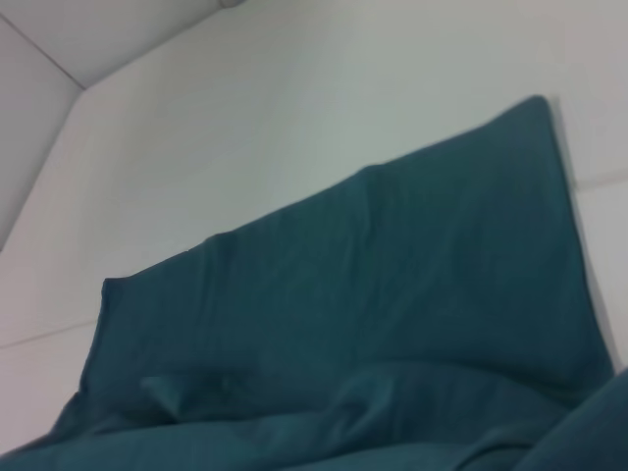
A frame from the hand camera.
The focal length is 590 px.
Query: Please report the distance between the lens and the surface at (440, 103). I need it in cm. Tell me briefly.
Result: In camera coordinates, the surface at (440, 103) has a depth of 57.6 cm.
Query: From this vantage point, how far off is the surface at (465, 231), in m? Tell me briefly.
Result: In camera coordinates, the surface at (465, 231) has a depth of 0.465 m.
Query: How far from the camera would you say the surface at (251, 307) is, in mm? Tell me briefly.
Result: The camera is separated from the surface at (251, 307) by 564 mm.
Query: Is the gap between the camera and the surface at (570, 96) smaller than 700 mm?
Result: yes
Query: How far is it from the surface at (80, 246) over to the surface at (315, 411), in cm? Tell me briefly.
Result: Measured point to point, the surface at (80, 246) and the surface at (315, 411) are 57.4 cm apart.
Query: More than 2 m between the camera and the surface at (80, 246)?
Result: no
